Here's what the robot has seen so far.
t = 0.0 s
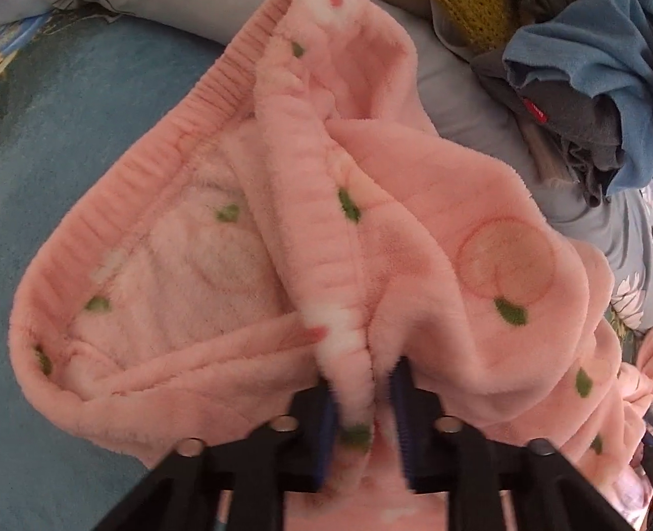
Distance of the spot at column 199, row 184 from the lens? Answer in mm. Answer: The range from the camera to the spot at column 199, row 184 is 136 mm.
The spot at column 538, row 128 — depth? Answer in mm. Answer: The picture puts the spot at column 538, row 128 at a depth of 185 mm.
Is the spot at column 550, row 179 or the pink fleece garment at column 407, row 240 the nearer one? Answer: From the camera's viewpoint, the closer of the spot at column 550, row 179 and the pink fleece garment at column 407, row 240 is the pink fleece garment at column 407, row 240.
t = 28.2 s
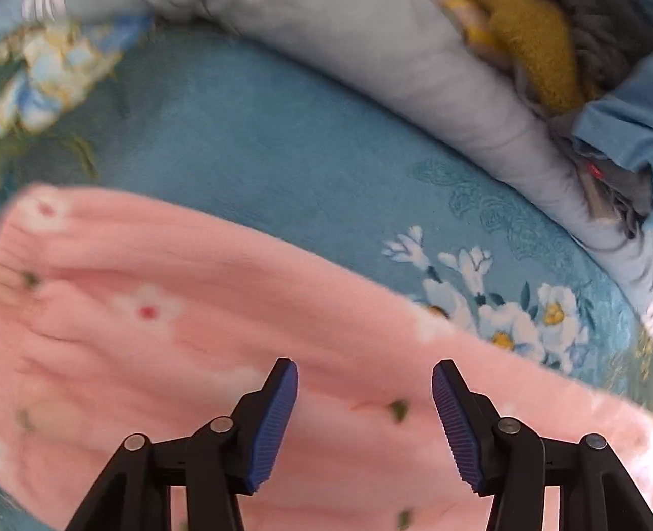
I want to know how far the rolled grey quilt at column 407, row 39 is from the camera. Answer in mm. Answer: Measured from the camera, the rolled grey quilt at column 407, row 39 is 168 mm away.
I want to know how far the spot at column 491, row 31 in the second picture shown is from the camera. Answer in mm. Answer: The scene depth at the spot at column 491, row 31 in the second picture shown is 178 mm.
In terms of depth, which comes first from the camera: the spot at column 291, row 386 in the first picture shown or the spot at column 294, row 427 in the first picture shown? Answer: The spot at column 291, row 386 in the first picture shown and the spot at column 294, row 427 in the first picture shown differ in depth, and the closer of them is the spot at column 294, row 427 in the first picture shown.
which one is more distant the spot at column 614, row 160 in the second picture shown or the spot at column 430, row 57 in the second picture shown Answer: When the spot at column 614, row 160 in the second picture shown and the spot at column 430, row 57 in the second picture shown are compared by camera distance, the farther is the spot at column 430, row 57 in the second picture shown.
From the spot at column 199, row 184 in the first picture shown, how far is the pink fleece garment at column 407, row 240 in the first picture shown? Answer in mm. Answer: The spot at column 199, row 184 in the first picture shown and the pink fleece garment at column 407, row 240 in the first picture shown are 99 mm apart.
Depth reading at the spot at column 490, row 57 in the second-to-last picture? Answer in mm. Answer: The camera sees the spot at column 490, row 57 in the second-to-last picture at a depth of 153 mm.
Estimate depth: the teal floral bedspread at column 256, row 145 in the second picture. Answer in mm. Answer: Judging by eye, the teal floral bedspread at column 256, row 145 in the second picture is 185 mm from the camera.
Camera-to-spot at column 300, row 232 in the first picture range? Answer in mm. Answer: In camera coordinates, the spot at column 300, row 232 in the first picture has a depth of 100 mm.
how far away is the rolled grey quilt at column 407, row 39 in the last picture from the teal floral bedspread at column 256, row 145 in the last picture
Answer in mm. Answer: As the crow flies, the teal floral bedspread at column 256, row 145 in the last picture to the rolled grey quilt at column 407, row 39 in the last picture is 127 mm.
